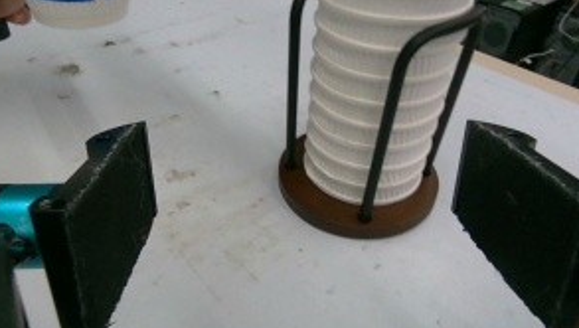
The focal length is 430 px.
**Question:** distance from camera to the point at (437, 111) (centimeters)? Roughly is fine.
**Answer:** From the lens, the point at (437, 111) is about 24cm away.

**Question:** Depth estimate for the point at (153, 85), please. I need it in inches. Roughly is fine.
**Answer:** The point at (153, 85) has a depth from the camera of 16in.

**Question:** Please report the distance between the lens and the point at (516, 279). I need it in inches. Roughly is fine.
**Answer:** Measured from the camera, the point at (516, 279) is 3in away.

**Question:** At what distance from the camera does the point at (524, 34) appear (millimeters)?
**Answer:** The point at (524, 34) sits 1479mm from the camera.

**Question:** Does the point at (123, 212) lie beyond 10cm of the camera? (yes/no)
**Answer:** no

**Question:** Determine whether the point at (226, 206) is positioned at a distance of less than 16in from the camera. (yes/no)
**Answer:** yes

